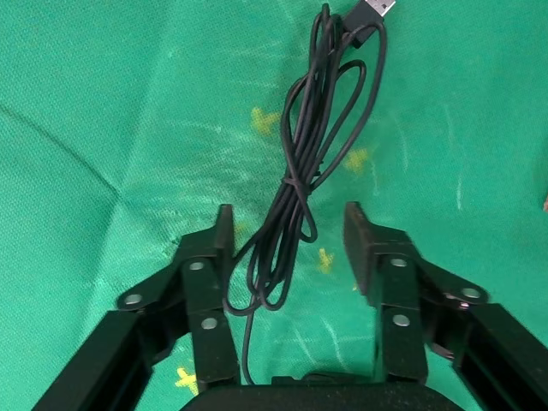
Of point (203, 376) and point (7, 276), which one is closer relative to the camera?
point (203, 376)

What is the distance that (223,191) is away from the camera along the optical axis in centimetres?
20.2

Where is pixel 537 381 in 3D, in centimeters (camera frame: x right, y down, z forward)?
(5.4, 3.6, 7.7)

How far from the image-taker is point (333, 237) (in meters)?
0.221

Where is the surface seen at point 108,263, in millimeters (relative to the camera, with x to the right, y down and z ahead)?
(-88, 31, 195)

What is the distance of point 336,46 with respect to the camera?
0.597ft

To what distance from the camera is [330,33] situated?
17.7 cm

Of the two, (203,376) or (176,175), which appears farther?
(176,175)

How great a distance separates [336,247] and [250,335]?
0.073 meters

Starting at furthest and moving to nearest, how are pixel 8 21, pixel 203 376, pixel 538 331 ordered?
pixel 538 331 → pixel 8 21 → pixel 203 376

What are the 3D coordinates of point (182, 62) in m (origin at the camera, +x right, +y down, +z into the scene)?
(-0.046, -0.072, 0.186)

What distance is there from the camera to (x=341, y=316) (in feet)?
0.761

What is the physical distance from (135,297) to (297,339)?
0.481 feet

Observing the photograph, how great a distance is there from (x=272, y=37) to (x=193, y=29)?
40mm

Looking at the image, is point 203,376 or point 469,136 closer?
point 203,376

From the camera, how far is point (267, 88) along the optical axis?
197 mm

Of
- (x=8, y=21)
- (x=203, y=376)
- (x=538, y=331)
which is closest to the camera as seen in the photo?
(x=203, y=376)

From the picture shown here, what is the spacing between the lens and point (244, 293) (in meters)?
0.212

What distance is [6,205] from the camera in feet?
0.590

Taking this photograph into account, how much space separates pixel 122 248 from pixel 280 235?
0.085 metres

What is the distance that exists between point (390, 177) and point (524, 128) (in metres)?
0.093

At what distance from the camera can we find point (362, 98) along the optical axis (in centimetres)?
20.9

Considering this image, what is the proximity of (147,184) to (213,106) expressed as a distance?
0.053m
